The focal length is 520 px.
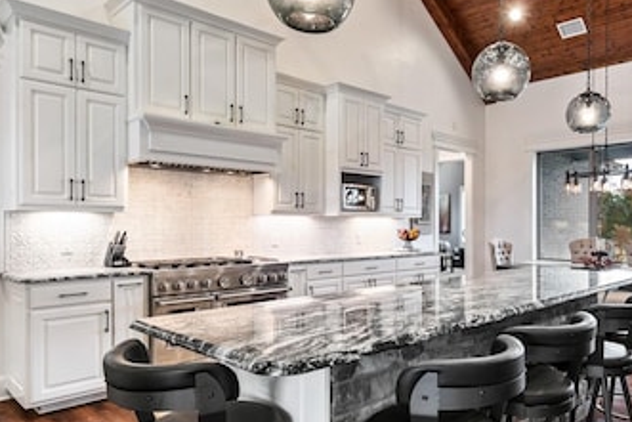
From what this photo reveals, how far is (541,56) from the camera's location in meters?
6.86

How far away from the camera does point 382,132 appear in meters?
5.91

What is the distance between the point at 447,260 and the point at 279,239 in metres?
4.11

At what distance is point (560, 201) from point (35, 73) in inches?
253

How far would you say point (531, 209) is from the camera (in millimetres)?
7294

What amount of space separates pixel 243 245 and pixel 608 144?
16.4ft

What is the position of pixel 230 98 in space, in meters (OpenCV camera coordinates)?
(-0.66, -0.92, 4.44)

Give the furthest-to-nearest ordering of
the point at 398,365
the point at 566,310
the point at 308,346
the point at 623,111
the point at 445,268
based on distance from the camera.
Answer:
the point at 445,268 → the point at 623,111 → the point at 566,310 → the point at 398,365 → the point at 308,346

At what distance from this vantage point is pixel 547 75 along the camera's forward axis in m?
7.07

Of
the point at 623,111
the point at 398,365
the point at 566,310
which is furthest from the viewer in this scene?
the point at 623,111

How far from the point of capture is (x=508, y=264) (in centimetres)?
614

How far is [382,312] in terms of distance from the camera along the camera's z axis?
194 centimetres

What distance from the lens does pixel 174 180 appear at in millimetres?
4740

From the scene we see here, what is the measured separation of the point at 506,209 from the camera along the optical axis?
300 inches

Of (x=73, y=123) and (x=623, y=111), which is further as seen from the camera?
(x=623, y=111)

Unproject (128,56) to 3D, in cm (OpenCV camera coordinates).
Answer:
(-132, -112, 406)

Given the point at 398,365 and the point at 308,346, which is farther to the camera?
the point at 398,365

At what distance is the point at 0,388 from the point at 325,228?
3117mm

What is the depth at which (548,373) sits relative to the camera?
1.96 metres

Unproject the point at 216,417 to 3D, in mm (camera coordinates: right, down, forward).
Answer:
(-247, 543, 1391)

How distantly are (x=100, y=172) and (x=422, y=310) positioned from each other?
2.89 metres

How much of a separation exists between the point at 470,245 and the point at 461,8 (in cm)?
343

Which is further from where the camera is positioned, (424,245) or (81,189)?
(424,245)
